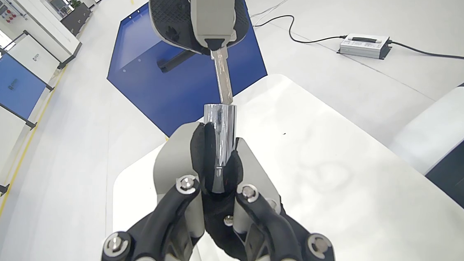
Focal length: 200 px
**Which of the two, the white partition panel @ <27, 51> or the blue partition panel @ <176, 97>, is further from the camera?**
the white partition panel

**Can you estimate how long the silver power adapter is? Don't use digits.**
eleven inches

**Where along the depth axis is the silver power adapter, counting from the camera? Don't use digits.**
forty-five inches

